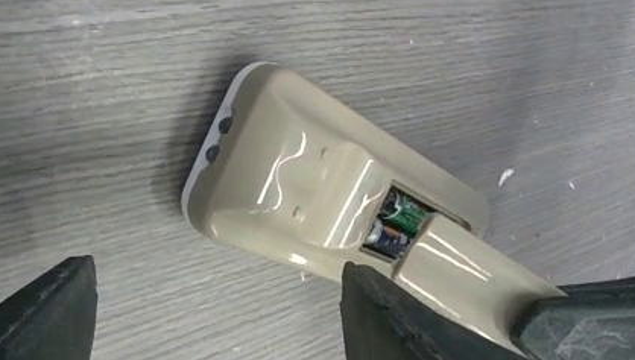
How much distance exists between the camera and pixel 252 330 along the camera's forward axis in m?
0.213

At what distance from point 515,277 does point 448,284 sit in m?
0.022

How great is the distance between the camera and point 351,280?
0.135 m

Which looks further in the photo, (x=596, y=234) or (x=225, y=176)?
(x=596, y=234)

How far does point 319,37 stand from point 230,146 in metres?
0.048

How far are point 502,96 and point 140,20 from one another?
0.166 meters

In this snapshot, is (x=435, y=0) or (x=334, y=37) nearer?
(x=334, y=37)

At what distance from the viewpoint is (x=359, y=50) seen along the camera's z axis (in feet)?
0.680

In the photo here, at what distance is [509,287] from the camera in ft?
0.663

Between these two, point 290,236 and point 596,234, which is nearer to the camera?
point 290,236

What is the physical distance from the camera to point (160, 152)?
167 mm

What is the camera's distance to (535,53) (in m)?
0.280

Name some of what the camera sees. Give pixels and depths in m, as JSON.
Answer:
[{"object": "cover", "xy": [473, 268], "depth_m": 0.198}, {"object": "remote", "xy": [298, 169], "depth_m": 0.176}]

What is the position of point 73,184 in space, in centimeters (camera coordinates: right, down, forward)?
(-5.9, 0.1, 15.2)

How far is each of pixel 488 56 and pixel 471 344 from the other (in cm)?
17.9

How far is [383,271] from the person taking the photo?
8.14 inches

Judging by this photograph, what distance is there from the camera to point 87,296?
0.436 feet

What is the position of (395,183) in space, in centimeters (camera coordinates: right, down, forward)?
(2.3, 0.1, 20.6)
